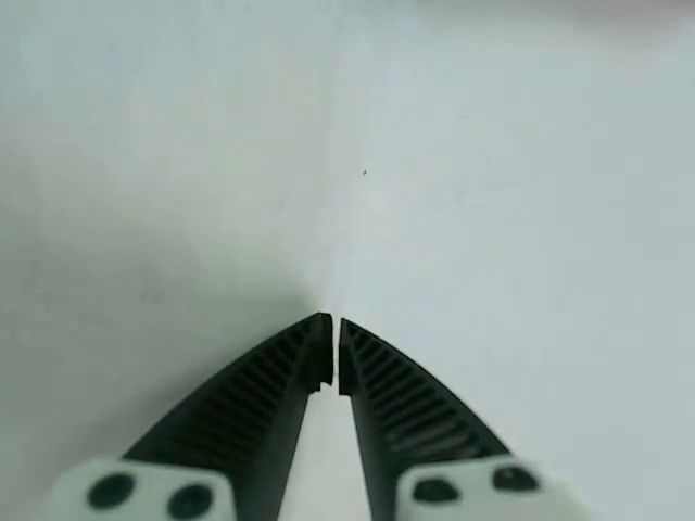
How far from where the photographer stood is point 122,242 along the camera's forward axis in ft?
0.379

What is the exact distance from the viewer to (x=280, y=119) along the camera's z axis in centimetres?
12.8

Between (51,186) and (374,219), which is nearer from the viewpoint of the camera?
(51,186)

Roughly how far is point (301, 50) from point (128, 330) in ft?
0.273

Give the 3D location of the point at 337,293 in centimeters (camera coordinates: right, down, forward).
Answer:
(-0.6, 0.9, 13.6)

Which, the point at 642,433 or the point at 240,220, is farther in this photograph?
the point at 642,433

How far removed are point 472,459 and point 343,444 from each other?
0.209 feet

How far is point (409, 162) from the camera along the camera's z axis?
0.469 feet

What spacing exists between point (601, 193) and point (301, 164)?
0.108 m

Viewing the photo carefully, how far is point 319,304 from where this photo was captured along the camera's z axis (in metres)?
0.134

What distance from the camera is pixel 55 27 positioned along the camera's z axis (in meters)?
0.109

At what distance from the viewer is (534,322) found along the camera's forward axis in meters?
0.162

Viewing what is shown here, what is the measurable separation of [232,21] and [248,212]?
1.88 inches

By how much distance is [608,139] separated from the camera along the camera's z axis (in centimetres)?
17.1

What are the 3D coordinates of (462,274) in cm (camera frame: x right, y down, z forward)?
(3.2, 0.4, 15.1)

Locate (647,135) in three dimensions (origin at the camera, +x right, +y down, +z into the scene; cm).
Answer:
(10.5, -4.6, 17.9)

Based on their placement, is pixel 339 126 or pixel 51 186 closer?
pixel 51 186

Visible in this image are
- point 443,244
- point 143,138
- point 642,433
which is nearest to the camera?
point 143,138

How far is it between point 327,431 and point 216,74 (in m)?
0.099

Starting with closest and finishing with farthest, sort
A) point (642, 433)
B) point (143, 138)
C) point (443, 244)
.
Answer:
point (143, 138), point (443, 244), point (642, 433)

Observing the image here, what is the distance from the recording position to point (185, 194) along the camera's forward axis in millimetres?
120

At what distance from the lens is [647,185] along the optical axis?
7.06 inches

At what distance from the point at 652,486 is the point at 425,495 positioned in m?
0.161
